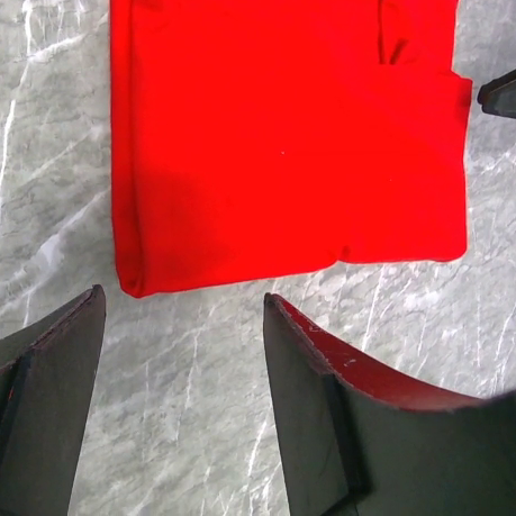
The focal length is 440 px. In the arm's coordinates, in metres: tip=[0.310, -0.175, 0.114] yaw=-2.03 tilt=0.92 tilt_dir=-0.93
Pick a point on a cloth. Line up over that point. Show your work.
Cloth: pixel (290, 110)
Where the gripper would land: (94, 266)
Gap right in the image ≈ 0.120 m
Gap up in the image ≈ 0.093 m
Image right, in the arm's axes = (cos(yaw), sin(yaw)) = (cos(-2.03), sin(-2.03)) = (-0.443, -0.896)
Image up, in the arm's axes = (-sin(yaw), cos(yaw)) = (0.896, -0.443)
Move = gap right * image right + gap up * image up = 0.120 * (-0.443, -0.896) + 0.093 * (0.896, -0.443) = (0.030, -0.149) m
Target = tip + move = (0.310, -0.175) + (0.030, -0.149) = (0.340, -0.324) m
Distance to move = sqrt(0.030^2 + (-0.149)^2) = 0.152 m
Lined up to begin with (within 0.02 m)? 0.152 >= 0.02, so no
